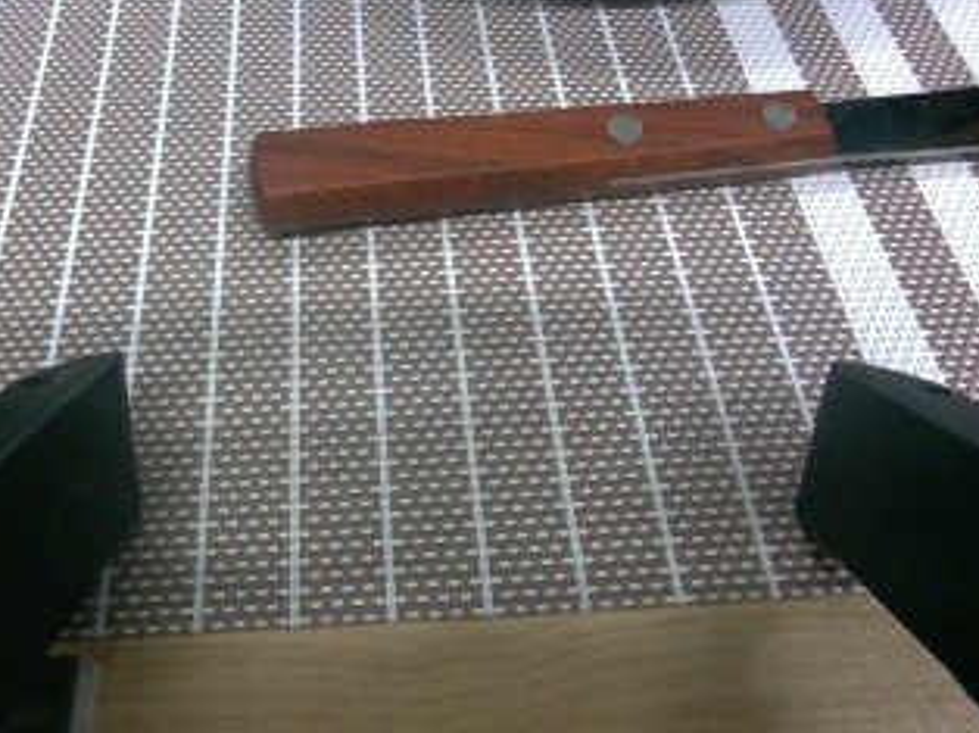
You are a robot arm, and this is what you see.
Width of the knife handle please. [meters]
around 0.015 m
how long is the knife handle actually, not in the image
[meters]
around 0.097 m
